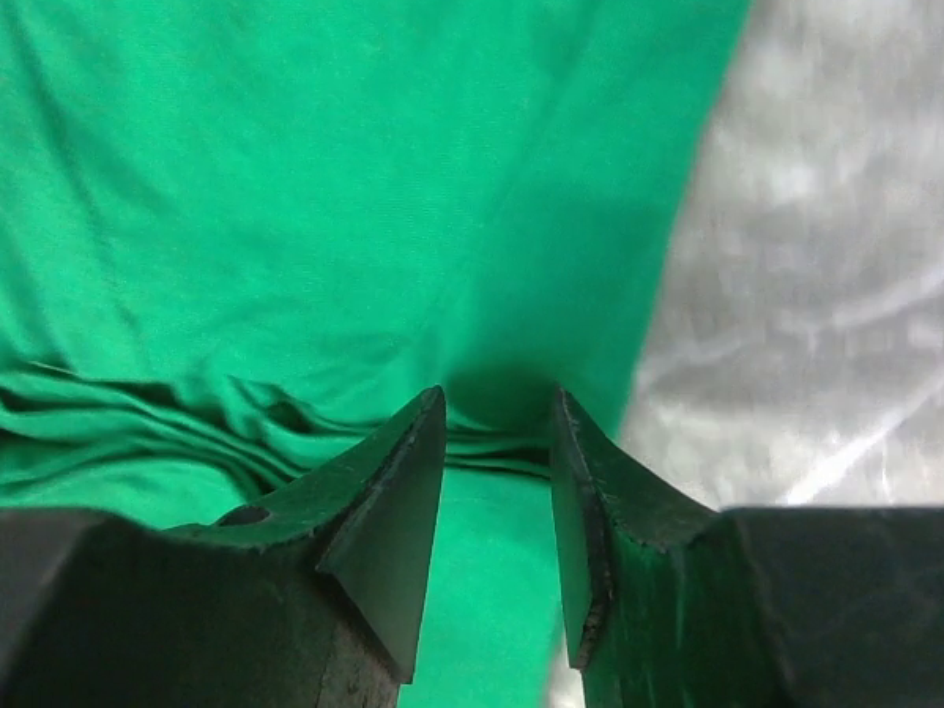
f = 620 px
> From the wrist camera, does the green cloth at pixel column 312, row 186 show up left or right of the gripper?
Left.
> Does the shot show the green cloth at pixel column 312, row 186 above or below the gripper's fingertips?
Above.
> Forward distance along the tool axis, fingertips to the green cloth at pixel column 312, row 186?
4.0 cm.
